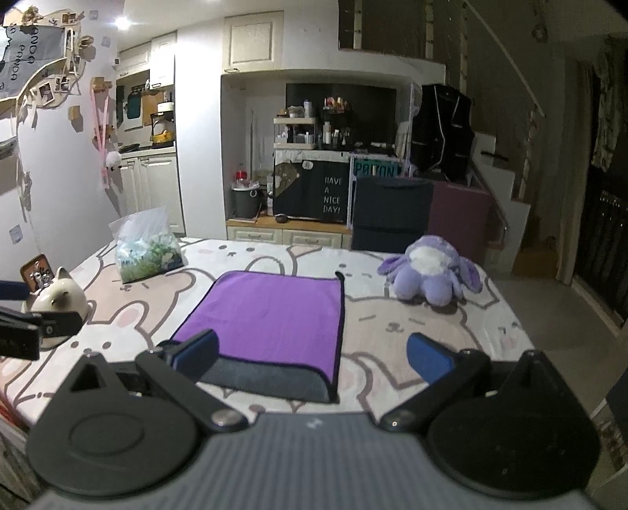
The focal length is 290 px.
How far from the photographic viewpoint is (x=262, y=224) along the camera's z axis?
7.741 ft

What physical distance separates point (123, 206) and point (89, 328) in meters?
0.994

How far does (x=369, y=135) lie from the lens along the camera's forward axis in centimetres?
227.0

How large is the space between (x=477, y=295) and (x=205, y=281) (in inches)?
25.15

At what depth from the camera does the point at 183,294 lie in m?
0.594

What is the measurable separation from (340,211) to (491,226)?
1.287m

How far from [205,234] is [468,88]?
8.108 feet

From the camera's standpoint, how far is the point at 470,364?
76 mm

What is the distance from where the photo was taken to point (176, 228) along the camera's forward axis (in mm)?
2504

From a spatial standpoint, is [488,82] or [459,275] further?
[488,82]

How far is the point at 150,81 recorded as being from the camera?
72.92 inches

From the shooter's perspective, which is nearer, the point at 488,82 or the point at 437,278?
the point at 437,278

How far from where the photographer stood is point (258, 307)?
0.559 m

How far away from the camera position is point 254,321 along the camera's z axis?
52.4 centimetres

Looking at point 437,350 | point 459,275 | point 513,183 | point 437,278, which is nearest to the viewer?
point 437,350

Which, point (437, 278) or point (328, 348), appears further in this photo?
point (437, 278)

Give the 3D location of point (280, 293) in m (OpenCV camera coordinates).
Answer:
(-0.068, 0.055, 0.606)

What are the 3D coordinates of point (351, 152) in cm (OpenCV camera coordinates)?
(28.8, -86.2, 207.5)

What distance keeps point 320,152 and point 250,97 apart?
913 mm

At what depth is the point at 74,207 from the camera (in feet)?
2.873

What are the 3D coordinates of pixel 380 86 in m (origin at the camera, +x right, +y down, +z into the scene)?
(0.562, -1.508, 2.062)

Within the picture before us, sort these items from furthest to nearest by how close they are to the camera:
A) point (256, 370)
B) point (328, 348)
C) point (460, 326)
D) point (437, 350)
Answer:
point (460, 326) > point (328, 348) > point (256, 370) > point (437, 350)

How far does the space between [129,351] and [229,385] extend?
0.209 m
